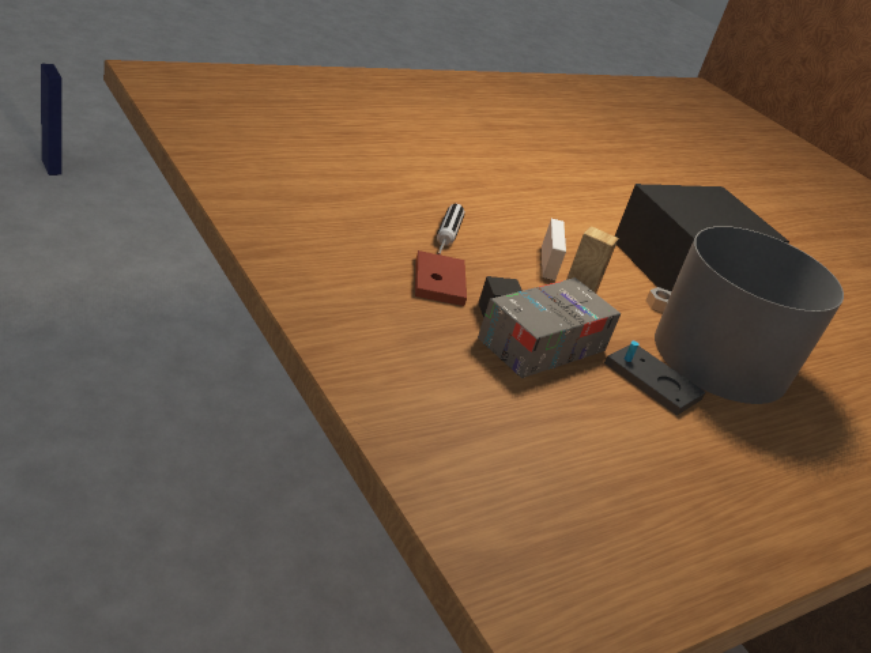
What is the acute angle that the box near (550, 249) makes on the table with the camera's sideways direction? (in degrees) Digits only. 85
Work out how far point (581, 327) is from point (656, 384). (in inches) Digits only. 3.5
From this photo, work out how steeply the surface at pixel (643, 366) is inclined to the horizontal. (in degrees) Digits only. 1
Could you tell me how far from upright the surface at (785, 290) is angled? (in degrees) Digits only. 1
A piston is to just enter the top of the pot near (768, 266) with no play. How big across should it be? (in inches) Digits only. 5.5
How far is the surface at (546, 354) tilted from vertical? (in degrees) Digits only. 0
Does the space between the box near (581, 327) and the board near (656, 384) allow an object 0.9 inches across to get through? No.
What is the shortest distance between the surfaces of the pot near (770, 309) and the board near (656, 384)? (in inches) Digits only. 0.5
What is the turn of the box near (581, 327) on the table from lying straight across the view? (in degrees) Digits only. 38
